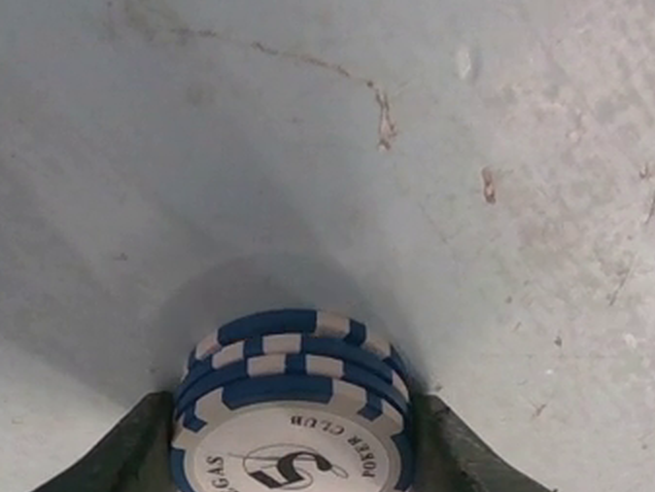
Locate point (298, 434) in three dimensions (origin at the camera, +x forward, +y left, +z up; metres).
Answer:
(0.128, 0.005, -0.029)

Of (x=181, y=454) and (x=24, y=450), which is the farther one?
(x=24, y=450)

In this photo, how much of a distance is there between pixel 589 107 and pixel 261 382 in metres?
0.060

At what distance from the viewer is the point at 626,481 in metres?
0.164

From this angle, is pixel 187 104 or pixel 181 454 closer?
pixel 187 104

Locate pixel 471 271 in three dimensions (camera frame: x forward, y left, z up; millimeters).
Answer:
(129, -22, -4)

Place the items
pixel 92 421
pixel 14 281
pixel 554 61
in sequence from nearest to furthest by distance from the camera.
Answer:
pixel 554 61, pixel 14 281, pixel 92 421

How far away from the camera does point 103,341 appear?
137 mm

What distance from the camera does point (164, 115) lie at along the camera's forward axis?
0.364 ft

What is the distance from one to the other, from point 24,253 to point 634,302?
0.095 meters

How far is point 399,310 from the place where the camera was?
0.134m

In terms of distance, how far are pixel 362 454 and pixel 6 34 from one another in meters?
0.079

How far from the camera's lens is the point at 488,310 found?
0.134 m

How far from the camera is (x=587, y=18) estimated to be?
0.104 metres

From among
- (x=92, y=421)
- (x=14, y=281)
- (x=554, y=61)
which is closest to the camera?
(x=554, y=61)

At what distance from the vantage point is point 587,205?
0.122m

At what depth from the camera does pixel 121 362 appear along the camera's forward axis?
140 millimetres

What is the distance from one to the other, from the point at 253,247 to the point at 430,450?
0.039 metres

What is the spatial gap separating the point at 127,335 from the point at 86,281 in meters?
0.013

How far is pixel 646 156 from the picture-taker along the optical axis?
0.384 ft

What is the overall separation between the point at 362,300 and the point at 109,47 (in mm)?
54

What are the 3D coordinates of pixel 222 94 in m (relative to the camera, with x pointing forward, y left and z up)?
(0.109, 0.014, 0.019)

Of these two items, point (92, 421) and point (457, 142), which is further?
point (92, 421)
